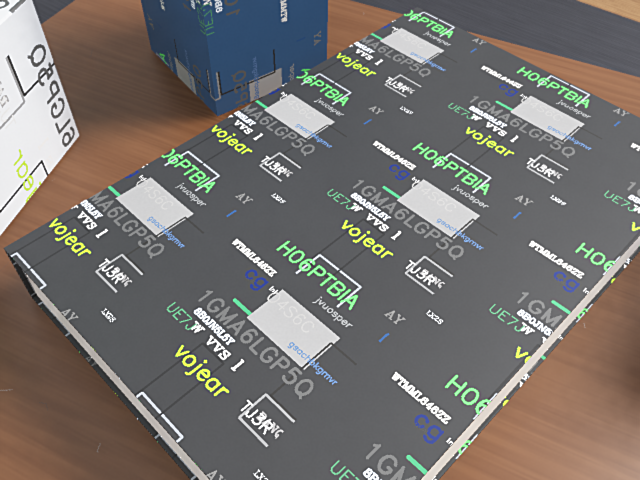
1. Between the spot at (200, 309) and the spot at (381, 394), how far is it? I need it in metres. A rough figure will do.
0.07 meters
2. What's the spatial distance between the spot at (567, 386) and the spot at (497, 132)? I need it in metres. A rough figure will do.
0.11 meters
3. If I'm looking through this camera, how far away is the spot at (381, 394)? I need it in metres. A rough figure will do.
0.20 meters
